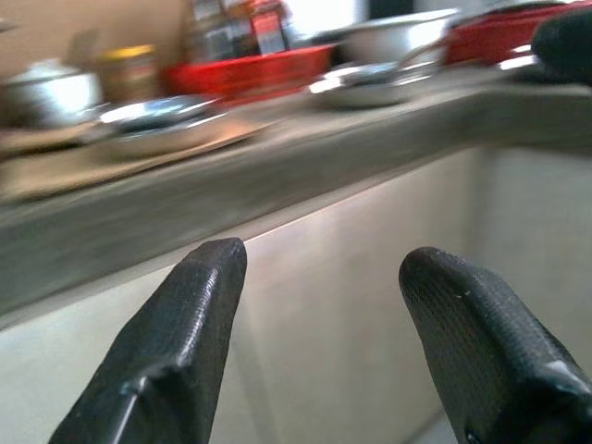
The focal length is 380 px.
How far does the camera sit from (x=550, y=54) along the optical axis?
21.44 inches

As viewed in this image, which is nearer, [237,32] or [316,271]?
[316,271]

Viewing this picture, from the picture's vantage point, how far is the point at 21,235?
1.014 ft

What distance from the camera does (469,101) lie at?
0.553 metres

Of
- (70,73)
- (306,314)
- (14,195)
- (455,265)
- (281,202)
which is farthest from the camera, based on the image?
(70,73)

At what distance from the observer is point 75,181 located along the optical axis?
0.345 m

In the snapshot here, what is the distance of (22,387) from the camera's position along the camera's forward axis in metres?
0.352

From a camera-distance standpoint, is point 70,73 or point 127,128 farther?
point 70,73

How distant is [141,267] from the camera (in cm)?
37.2

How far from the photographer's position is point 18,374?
346mm

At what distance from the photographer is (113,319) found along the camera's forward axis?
0.375 meters

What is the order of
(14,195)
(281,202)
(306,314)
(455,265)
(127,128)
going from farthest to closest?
(306,314)
(281,202)
(127,128)
(14,195)
(455,265)

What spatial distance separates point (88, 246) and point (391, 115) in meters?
0.375

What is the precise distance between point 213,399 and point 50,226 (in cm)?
31.3

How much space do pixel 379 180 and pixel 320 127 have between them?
110mm

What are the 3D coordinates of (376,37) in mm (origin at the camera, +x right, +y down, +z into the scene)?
(159, -377, 767)

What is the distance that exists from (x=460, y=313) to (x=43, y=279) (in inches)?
14.28

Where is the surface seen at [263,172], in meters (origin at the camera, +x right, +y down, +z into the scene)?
(-0.038, -0.054, 0.406)

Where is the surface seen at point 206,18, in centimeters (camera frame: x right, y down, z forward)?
(-17.0, -37.8, 69.6)

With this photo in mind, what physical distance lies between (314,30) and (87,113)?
61.3cm

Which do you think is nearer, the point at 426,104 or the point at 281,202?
the point at 281,202

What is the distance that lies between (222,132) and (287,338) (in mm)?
275

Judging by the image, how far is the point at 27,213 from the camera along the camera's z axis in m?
0.313
